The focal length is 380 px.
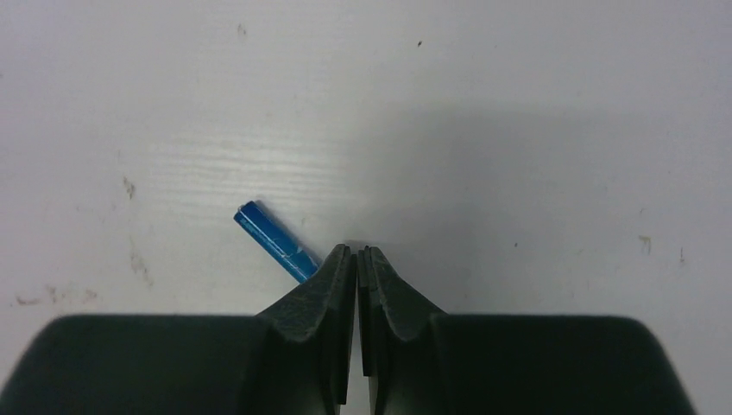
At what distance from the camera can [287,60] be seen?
0.471 feet

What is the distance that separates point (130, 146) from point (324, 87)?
0.081 metres

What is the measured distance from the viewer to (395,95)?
14.4cm

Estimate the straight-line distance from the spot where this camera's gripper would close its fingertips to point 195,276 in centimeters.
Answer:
6.5

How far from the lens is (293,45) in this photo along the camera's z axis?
0.143 meters

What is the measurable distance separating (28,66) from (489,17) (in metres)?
0.180

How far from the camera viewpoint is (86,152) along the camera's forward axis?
0.148 meters

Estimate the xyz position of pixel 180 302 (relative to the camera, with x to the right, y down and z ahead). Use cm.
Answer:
(-7.4, 3.9, 15.1)

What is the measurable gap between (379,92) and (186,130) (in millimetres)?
77

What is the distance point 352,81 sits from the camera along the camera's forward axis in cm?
14.4

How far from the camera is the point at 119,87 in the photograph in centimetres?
14.6

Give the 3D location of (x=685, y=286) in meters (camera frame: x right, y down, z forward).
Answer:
(0.128, 0.031, 0.146)

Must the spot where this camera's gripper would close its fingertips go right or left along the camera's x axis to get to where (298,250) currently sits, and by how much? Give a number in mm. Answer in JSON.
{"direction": "left", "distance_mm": 22}

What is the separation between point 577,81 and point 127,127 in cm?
17.6

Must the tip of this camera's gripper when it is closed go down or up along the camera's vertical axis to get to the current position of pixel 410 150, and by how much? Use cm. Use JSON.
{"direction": "up", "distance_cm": 4.0}

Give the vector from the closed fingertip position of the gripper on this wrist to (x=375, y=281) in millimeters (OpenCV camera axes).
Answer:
(7, 2, -45)

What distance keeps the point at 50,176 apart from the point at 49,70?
0.042 metres

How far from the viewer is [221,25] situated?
14.3cm

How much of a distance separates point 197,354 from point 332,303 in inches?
2.36

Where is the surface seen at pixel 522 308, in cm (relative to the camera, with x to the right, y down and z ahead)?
(6.3, 4.0, 14.9)

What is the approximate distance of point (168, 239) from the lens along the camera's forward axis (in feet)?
0.491

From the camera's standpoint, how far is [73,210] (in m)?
0.150
